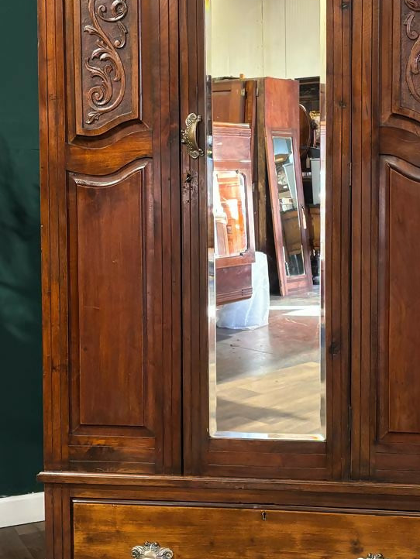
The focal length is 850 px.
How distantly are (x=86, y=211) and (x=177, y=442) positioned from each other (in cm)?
59

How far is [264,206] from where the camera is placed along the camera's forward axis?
197 centimetres

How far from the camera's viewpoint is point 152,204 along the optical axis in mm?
2043

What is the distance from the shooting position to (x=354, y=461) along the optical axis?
6.51 feet

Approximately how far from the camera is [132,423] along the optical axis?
6.90 ft

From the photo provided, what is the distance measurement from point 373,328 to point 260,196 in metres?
0.40

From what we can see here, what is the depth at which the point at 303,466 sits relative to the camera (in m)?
2.02

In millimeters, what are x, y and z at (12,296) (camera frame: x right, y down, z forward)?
(-646, 54, 2886)

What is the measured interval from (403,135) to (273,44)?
0.37m

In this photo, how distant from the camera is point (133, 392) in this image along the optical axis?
210 cm

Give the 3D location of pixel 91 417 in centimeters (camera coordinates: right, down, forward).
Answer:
(-28, 33, 213)

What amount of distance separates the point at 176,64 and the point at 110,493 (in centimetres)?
104

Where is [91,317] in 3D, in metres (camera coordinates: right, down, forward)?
(-0.29, 0.09, 2.11)

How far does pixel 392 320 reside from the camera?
1.95 meters

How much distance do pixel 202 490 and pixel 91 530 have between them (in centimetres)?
30

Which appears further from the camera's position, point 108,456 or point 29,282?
point 29,282

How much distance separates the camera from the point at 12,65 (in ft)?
9.24

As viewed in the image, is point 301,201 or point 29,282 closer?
point 301,201

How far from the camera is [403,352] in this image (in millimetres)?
1946

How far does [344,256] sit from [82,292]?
0.64 m

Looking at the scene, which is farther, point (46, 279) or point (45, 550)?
point (45, 550)
